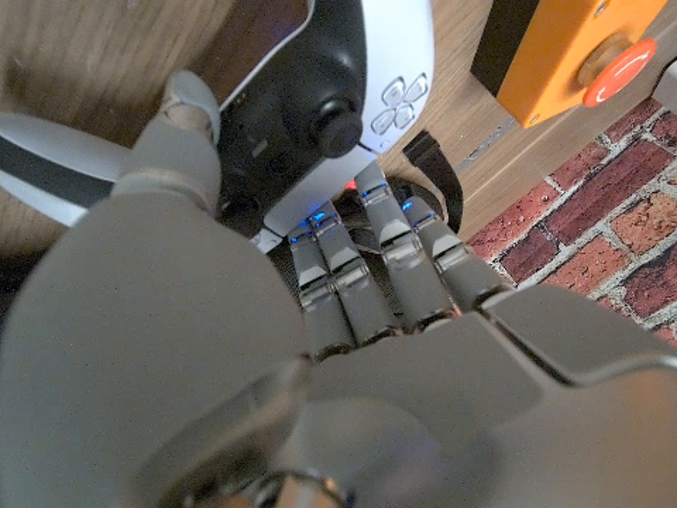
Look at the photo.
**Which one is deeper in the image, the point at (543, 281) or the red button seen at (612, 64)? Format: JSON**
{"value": "point at (543, 281)"}

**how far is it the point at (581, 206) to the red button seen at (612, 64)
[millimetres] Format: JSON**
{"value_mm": 428}

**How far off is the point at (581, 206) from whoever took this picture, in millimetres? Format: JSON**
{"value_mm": 521}

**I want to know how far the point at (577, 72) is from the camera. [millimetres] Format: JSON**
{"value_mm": 194}

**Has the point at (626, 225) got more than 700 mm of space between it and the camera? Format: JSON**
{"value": false}

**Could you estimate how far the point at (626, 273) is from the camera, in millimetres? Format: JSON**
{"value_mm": 479}

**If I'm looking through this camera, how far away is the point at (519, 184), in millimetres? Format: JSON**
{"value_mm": 501}

